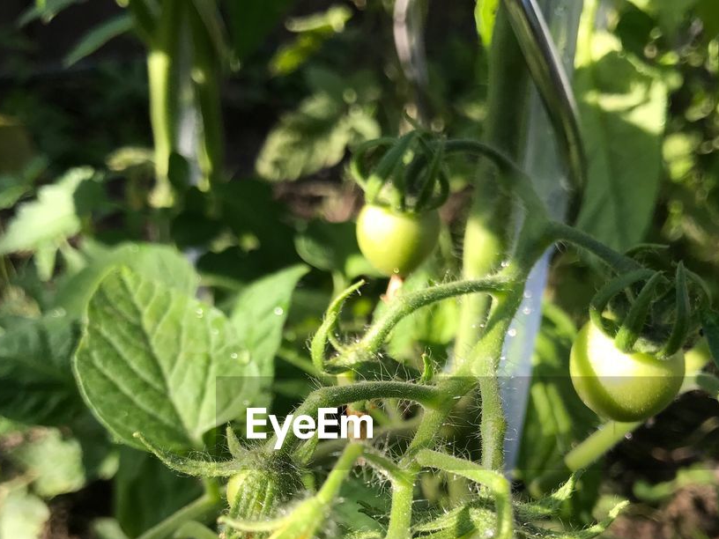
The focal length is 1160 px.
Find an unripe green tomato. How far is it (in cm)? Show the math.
Position in the image: (622, 378)
Opposite edges: (569, 358), (674, 397)
Apparent size = √((674 − 569)² + (397 − 358)²) = 112 px
Physical size ≈ 1.9 cm
Depth = focal length × physical size ÷ apparent size = 1160 × 1.9 ÷ 112 = 19.7 cm
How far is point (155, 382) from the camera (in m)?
0.227
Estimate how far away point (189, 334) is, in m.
0.230
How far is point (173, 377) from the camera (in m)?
0.228
